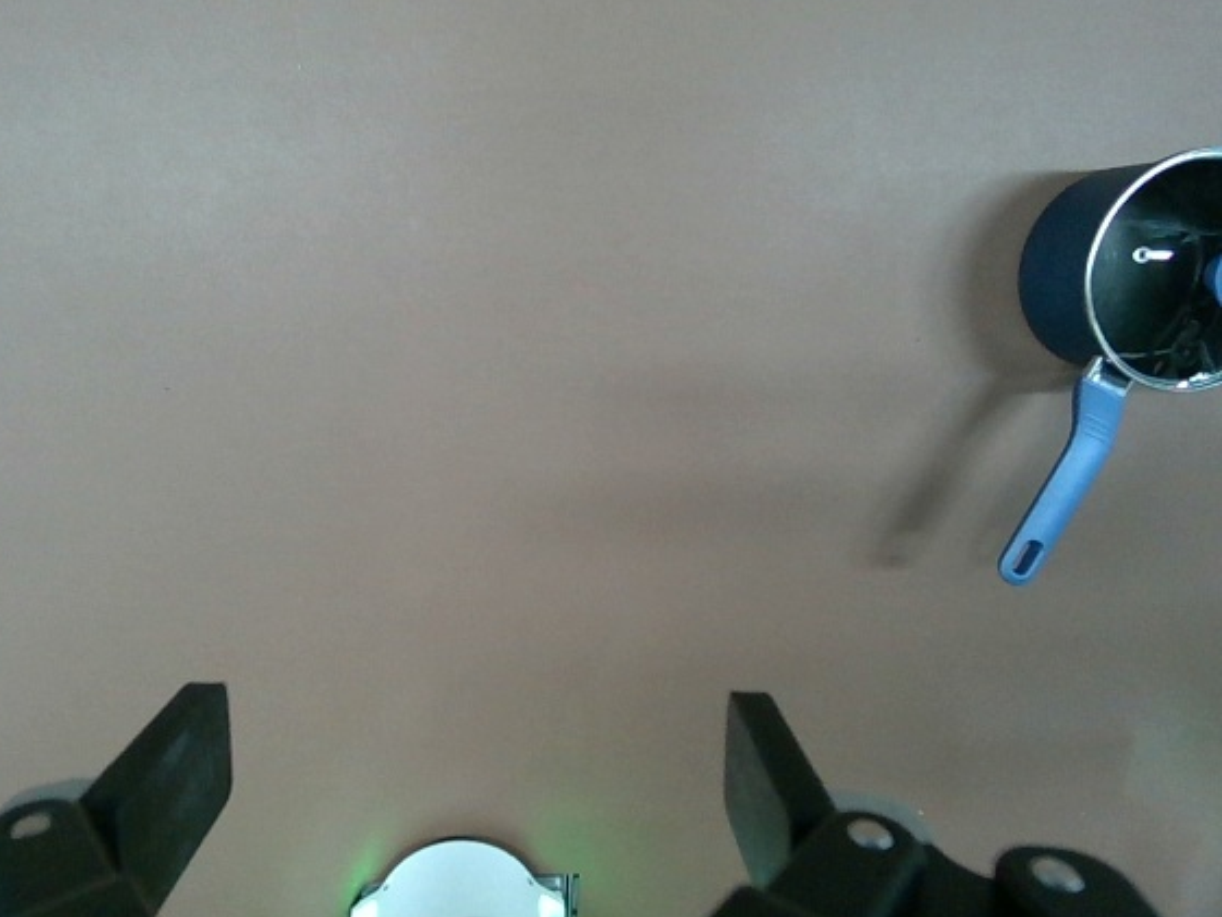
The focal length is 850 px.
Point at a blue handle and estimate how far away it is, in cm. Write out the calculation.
Position in the image: (1098, 399)
Opposite edges: (1020, 585), (1113, 373)
Size in pixels = sqrt((1113 - 1020)^2 + (585 - 373)^2) = 232 px
Physical size ≈ 17.1 cm
Depth = focal length * physical size / size in pixels = 850 * 17.1 / 232 = 62.7 cm
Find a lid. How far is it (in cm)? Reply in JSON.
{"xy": [1151, 303], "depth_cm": 64.2}
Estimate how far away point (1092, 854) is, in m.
0.796
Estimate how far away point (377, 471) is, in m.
0.671
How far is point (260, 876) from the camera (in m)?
0.734
